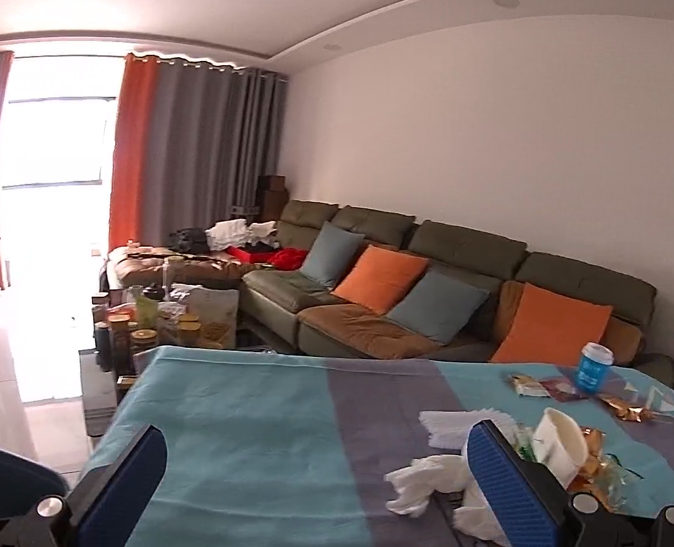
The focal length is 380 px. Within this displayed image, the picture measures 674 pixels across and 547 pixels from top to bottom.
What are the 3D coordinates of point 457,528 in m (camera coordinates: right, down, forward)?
(0.096, 0.190, 0.225)

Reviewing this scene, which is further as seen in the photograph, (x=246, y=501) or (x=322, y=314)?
(x=322, y=314)

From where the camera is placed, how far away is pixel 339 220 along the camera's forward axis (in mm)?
2765

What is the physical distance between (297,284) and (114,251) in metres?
1.731

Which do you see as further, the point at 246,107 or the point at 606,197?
the point at 246,107

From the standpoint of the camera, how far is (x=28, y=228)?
2807 mm

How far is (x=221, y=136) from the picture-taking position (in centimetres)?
365.3

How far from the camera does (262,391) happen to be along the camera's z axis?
1.332ft

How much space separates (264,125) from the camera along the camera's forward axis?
153.23 inches

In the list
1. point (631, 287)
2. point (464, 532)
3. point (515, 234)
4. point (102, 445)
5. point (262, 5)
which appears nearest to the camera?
point (464, 532)

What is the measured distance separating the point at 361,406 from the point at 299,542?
210 mm

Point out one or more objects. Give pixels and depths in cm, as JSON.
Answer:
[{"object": "cluttered coffee table", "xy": [166, 322], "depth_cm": 109.0}, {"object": "tipped white paper cup", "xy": [561, 449], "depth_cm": 23.0}, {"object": "green sofa", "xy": [468, 249], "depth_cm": 195.8}, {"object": "blue can", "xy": [593, 368], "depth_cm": 49.5}]

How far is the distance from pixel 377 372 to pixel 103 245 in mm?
3602

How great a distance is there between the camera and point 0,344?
169.9cm

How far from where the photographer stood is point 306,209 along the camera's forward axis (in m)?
3.182

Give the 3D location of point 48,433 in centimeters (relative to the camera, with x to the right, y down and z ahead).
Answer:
(-121.8, 63.6, 111.9)

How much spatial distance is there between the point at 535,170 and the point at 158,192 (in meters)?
3.270

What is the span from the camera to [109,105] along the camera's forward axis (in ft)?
9.949
